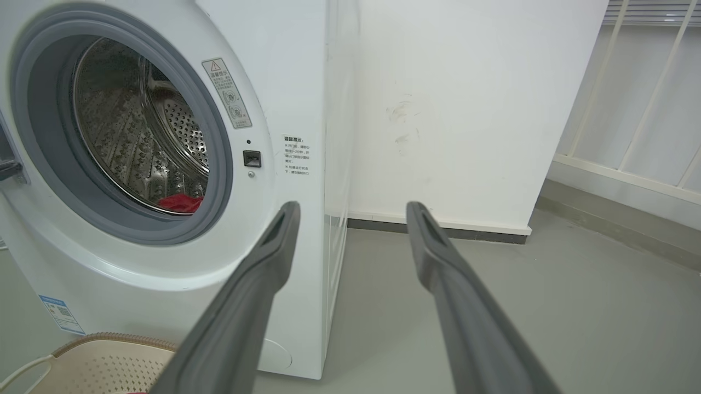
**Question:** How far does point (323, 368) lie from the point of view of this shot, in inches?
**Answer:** I'd say 23.0in.

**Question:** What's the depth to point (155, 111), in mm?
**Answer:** About 742mm.

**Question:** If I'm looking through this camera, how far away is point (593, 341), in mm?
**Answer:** That's 652mm.

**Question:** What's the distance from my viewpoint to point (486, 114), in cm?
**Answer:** Roughly 84.8cm.

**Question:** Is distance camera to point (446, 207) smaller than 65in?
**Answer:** Yes.

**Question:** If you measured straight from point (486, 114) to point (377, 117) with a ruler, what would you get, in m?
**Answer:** Close to 0.344m.

